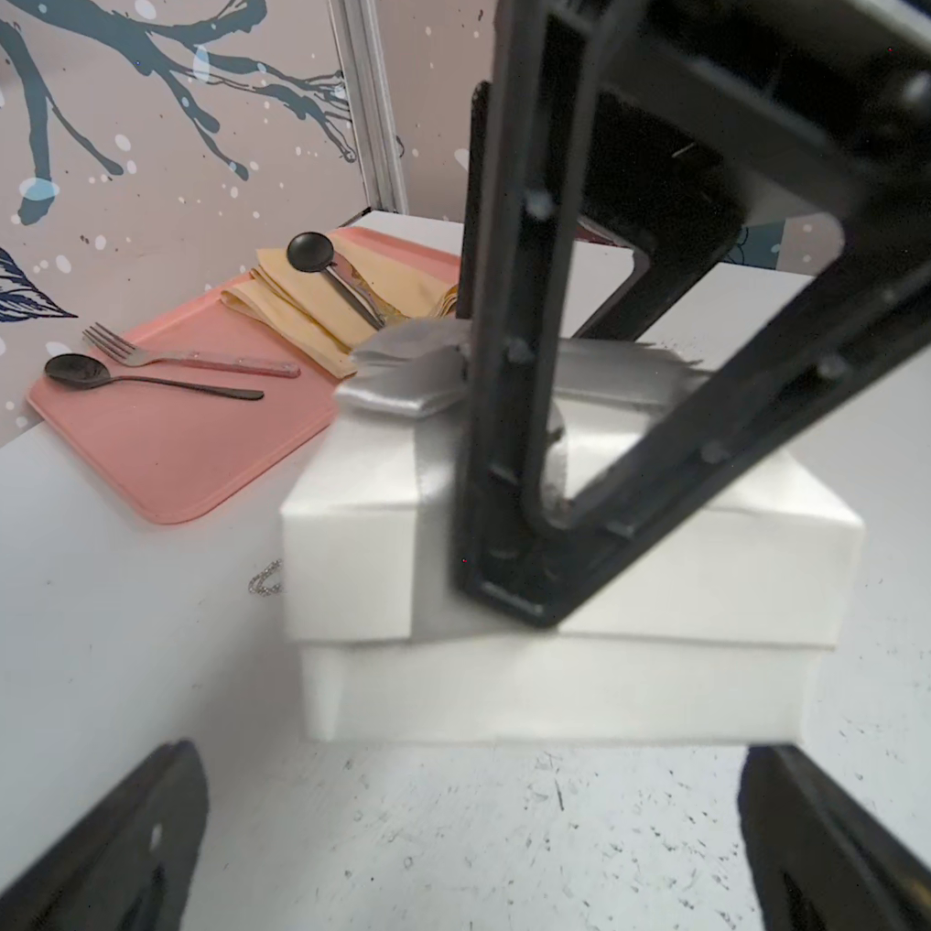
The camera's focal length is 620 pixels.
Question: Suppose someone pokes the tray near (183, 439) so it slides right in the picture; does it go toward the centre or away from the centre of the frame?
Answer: Toward the centre.

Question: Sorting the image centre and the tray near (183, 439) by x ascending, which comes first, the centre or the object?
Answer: The object.

